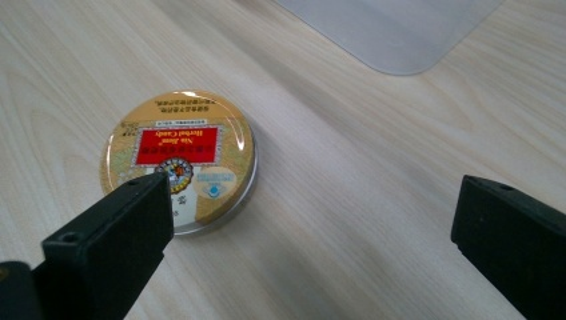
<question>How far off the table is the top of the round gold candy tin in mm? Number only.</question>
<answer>24</answer>
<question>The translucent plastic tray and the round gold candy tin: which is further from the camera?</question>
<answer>translucent plastic tray</answer>
